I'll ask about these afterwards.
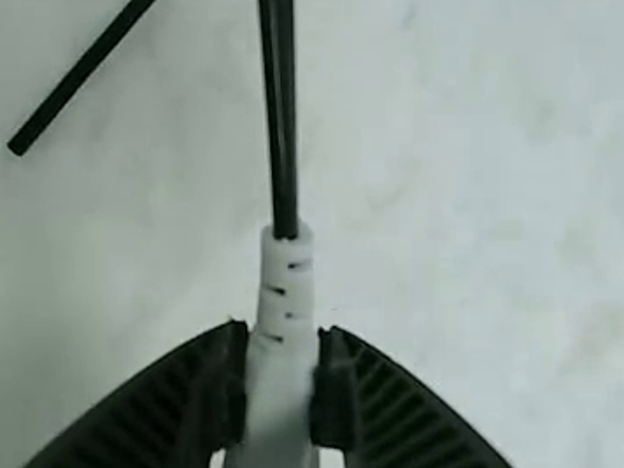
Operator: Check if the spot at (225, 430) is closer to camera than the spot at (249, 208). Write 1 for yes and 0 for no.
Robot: 1
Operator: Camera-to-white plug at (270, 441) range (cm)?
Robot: 12.8 cm
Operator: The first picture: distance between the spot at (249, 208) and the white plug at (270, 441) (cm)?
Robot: 7.7 cm
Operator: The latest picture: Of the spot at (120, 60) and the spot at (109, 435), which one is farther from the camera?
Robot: the spot at (120, 60)
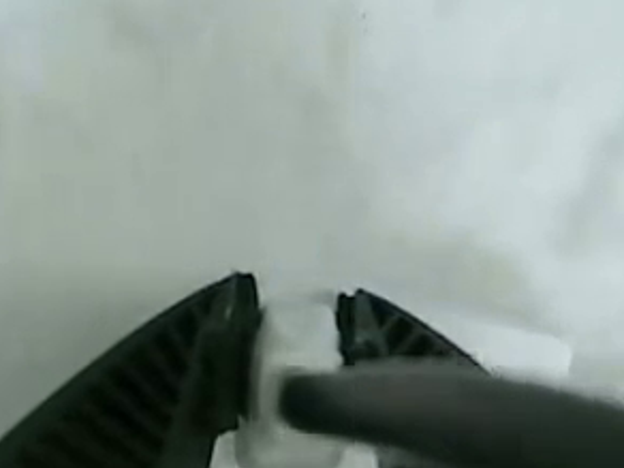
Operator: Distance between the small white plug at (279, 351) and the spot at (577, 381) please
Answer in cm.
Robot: 5.5 cm
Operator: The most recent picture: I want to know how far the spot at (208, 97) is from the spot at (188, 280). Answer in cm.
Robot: 3.1 cm
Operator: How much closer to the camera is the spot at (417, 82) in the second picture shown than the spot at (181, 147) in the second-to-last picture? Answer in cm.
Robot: 3.3 cm
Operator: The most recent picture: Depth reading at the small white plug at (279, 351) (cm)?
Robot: 12.4 cm
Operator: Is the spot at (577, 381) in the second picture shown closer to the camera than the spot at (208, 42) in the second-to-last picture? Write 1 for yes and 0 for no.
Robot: 1
